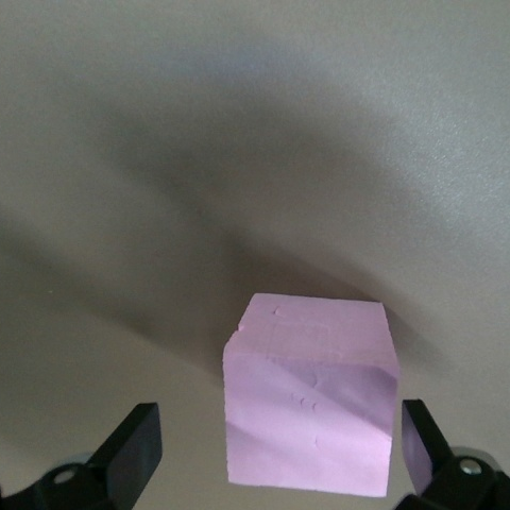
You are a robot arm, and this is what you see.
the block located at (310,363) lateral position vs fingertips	right: 1.1 centimeters
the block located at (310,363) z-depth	14.3 centimeters
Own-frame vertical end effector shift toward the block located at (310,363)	up
